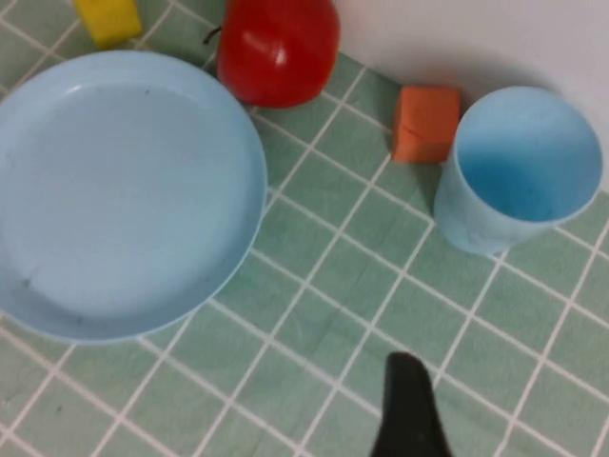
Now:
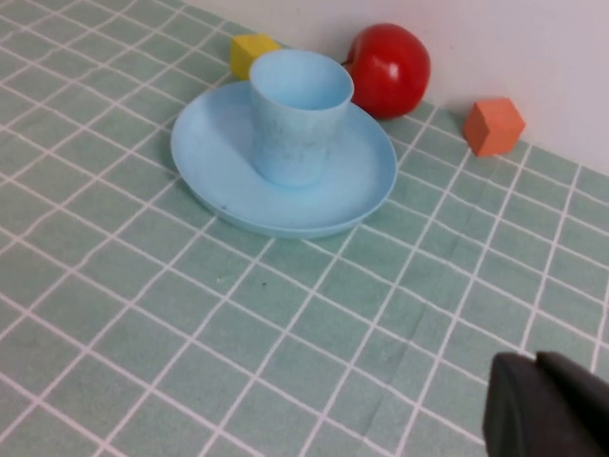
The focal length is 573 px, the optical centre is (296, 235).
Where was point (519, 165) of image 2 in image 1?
hidden
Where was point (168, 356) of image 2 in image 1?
out of view
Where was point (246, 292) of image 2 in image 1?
[36, 423]
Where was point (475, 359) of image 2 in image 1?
out of view
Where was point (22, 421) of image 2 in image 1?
out of view
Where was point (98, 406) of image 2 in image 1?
out of view
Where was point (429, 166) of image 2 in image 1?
[324, 186]
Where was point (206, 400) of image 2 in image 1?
out of view
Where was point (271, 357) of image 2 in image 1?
out of view
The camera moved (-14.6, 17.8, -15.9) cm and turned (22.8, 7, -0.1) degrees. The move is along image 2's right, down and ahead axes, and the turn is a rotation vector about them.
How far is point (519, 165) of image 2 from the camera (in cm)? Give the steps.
In image 1: hidden, so can't triangulate
Depth ~ 53.4 cm
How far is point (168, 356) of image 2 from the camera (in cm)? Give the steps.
In image 1: out of view, so can't triangulate
Depth ~ 35.9 cm
